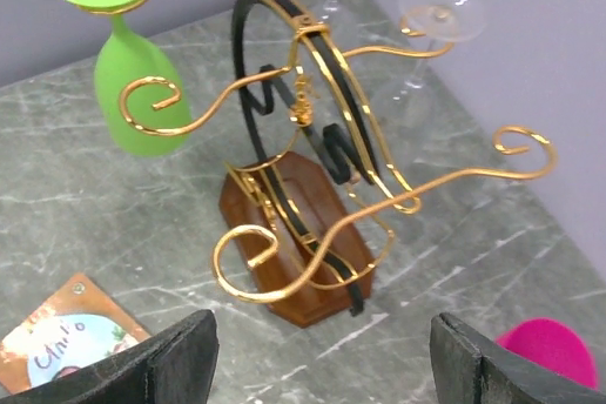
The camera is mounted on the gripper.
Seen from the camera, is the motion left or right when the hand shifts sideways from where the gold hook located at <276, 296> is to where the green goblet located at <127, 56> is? left
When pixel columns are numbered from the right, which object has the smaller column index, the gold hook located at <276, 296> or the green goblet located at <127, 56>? the gold hook
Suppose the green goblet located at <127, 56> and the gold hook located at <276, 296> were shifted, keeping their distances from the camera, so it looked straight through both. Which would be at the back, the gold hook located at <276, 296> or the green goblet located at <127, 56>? the green goblet
